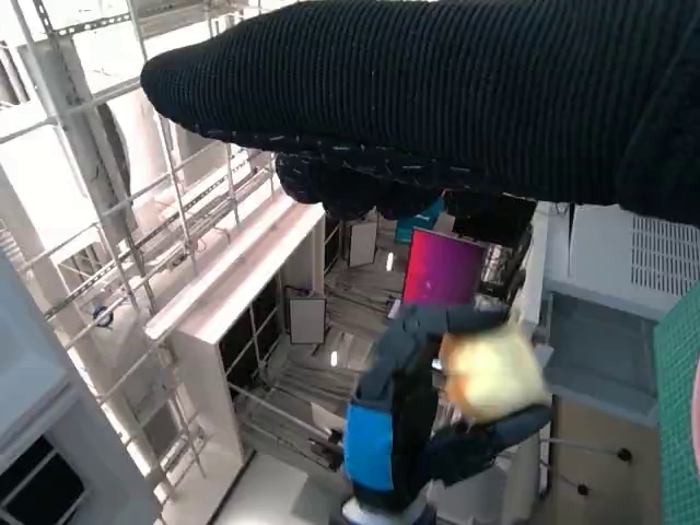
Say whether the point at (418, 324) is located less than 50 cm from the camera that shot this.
yes
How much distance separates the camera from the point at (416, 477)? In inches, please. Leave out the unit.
9.9
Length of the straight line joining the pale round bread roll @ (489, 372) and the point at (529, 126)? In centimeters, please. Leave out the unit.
16.5
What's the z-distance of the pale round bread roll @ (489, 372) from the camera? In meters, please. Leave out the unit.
0.232
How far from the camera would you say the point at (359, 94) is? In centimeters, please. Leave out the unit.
10.7
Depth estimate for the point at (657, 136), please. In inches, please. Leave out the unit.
3.3
